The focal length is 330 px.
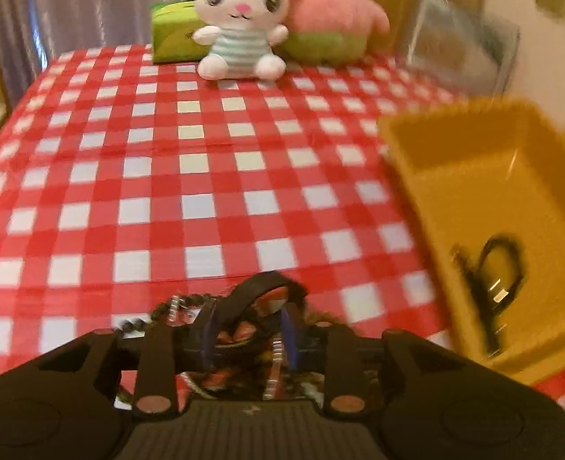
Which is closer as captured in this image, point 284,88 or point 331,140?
point 331,140

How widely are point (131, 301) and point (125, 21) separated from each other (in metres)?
1.335

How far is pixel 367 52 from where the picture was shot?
1.846 ft

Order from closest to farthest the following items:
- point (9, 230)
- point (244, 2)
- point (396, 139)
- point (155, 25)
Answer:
point (9, 230) → point (396, 139) → point (244, 2) → point (155, 25)

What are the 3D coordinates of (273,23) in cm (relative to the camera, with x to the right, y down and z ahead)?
(-0.6, -26.3, 36.4)

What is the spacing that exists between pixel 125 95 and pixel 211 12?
0.497 ft

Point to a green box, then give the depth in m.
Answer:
[175, 31], 0.385 m

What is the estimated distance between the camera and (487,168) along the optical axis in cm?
32.0

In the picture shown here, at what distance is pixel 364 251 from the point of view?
0.262 meters

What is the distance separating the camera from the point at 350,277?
245 millimetres

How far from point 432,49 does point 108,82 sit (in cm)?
53.9

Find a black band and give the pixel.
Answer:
[264,287]

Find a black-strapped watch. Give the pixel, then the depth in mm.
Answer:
(490, 271), 248 mm

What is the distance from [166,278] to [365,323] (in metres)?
0.143

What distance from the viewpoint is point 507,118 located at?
0.285 m

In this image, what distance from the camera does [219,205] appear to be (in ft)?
0.886

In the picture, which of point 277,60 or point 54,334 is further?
point 277,60

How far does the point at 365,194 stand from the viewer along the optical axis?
0.999 feet

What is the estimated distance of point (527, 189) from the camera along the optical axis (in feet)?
0.958

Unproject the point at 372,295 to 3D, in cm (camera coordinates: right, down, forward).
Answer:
(6.7, 4.8, 23.7)

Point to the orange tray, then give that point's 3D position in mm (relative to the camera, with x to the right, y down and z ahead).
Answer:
[482, 195], at (212, -35, 303)
